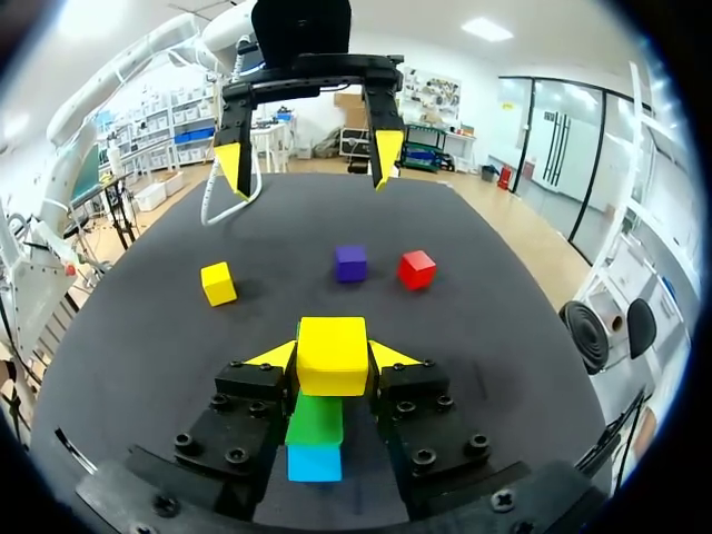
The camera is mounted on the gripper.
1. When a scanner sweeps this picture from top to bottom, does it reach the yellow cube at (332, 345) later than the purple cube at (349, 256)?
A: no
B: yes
B
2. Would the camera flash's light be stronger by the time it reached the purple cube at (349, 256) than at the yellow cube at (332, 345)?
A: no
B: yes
A
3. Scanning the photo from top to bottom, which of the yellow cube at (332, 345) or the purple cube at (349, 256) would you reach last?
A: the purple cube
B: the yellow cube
B
